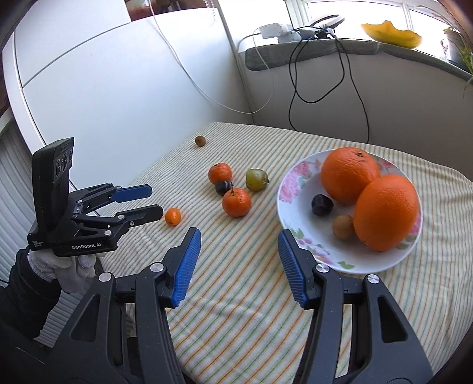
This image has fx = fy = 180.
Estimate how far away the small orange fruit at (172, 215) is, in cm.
25.6
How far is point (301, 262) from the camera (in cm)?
8.0
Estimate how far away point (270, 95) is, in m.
0.542
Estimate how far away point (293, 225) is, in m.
0.174
